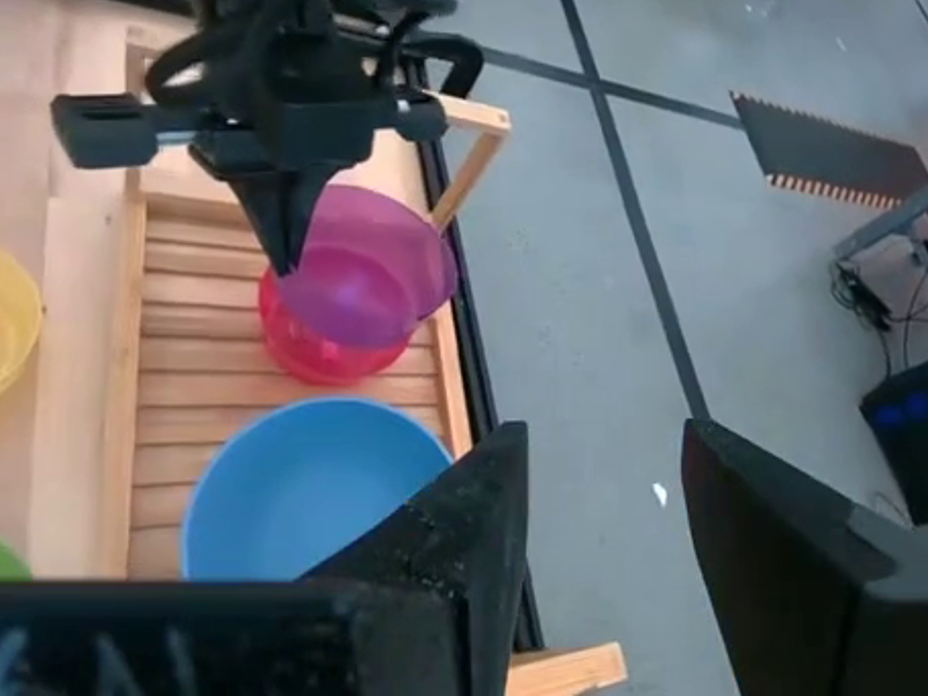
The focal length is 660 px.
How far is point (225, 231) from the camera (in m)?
0.530
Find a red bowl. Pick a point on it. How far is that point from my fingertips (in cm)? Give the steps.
Where the fingertips would meet: pixel (602, 446), depth ≈ 10.9 cm
Red bowl: pixel (308, 343), depth ≈ 47.0 cm
Ahead = object depth - fingertip depth = 47.0 - 10.9 = 36.1 cm
Right of the fingertips ≈ -17.5 cm
Down from the fingertips ≈ -1.2 cm
Straight-line distance = √(ahead² + right² + down²) = √(36.1² + (-17.5)² + (-1.2)²) = 40.1 cm
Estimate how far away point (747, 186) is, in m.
2.566
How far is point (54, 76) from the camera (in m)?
0.517
